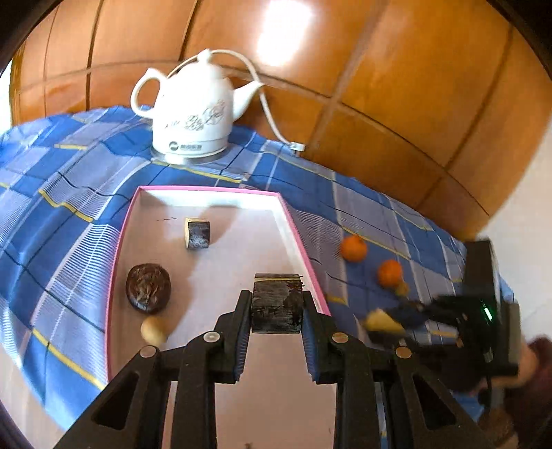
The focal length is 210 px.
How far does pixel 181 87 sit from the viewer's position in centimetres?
24.0

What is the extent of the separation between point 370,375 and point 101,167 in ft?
1.358

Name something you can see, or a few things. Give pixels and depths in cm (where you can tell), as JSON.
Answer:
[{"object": "pink-rimmed tray", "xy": [300, 238]}, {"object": "wood panelling", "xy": [380, 86], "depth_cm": 34.3}, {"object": "dark cylindrical chunk", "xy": [277, 302], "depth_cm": 10.3}]

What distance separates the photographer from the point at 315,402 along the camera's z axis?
0.148 metres

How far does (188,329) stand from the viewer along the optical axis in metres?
0.162

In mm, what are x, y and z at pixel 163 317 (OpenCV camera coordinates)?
(-97, 68, 160)

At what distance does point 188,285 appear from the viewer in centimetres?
19.0

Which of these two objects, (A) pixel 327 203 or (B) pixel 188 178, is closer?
(B) pixel 188 178

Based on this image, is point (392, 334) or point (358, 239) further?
point (358, 239)

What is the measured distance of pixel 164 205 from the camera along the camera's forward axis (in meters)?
0.242

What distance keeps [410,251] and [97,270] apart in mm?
514

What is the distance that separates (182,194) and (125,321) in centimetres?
16.4

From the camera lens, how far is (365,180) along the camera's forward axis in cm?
52.7

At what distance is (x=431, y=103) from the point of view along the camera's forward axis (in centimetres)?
32.9

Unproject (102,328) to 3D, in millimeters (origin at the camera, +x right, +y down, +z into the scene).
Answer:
(-146, 75, 124)

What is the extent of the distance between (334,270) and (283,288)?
182 millimetres

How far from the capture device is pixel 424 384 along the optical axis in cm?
4.6

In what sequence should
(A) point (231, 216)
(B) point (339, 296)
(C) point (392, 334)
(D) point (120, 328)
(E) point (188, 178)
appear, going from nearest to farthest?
(D) point (120, 328) → (C) point (392, 334) → (B) point (339, 296) → (A) point (231, 216) → (E) point (188, 178)
